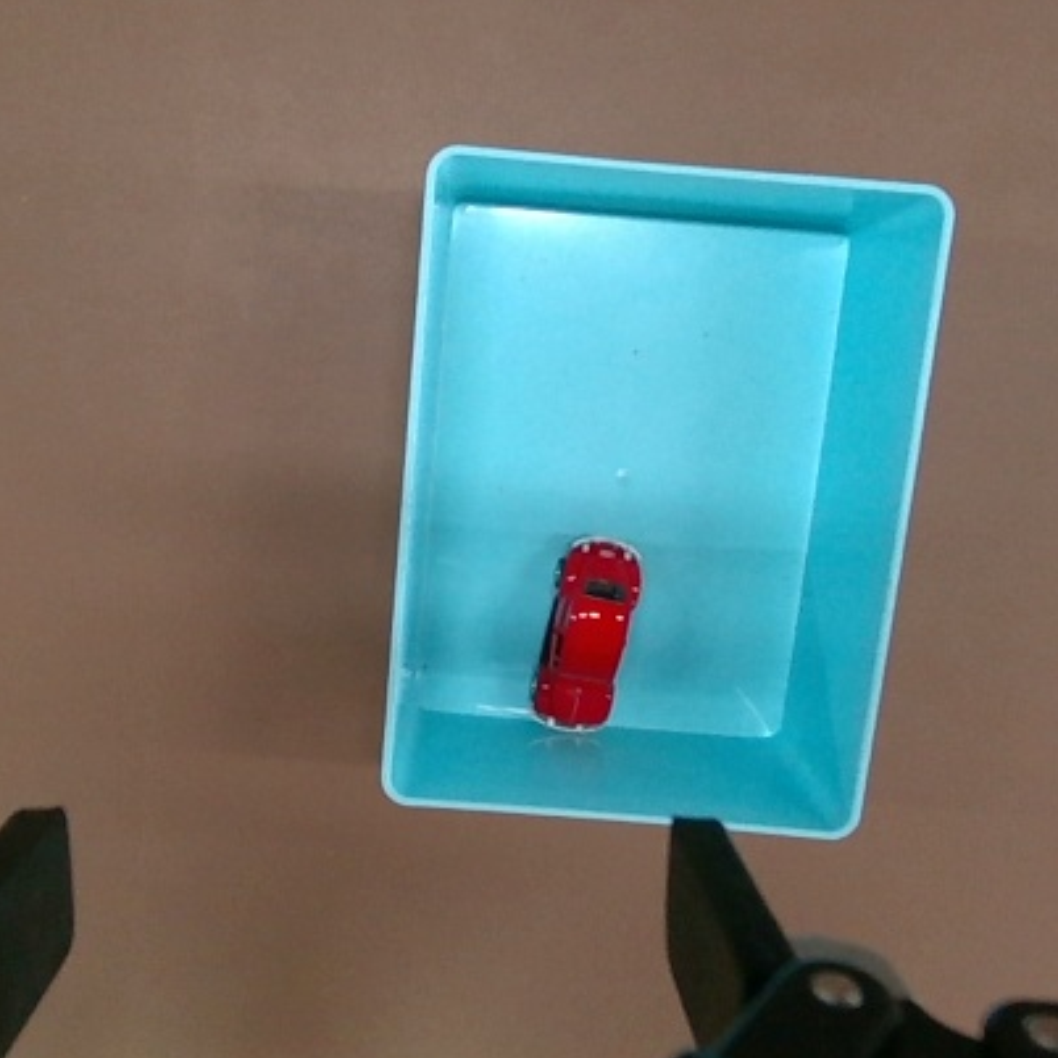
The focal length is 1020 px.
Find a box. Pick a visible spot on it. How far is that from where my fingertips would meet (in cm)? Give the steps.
Where the fingertips would meet: at (378, 843), depth ≈ 16.4 cm
Box: at (669, 361), depth ≈ 57.5 cm
Forward = object depth − fingertip depth = 57.5 − 16.4 = 41.1 cm
Right of the fingertips ≈ 13.7 cm
Down from the fingertips ≈ -12.2 cm
Total distance = √(forward² + right² + down²) = √(41.1² + 13.7² + (-12.2)²) = 45.0 cm
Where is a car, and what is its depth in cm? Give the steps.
Pixel: (601, 572)
Opposite edges: (568, 727), (607, 539)
Size in pixels = √((607 − 568)² + (727 − 539)²) = 192 px
True size ≈ 10.9 cm
Depth = focal length × true size ÷ size in pixels = 1020 × 10.9 ÷ 192 = 57.9 cm
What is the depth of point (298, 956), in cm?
63.4
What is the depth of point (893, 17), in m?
0.55
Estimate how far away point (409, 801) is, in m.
0.51
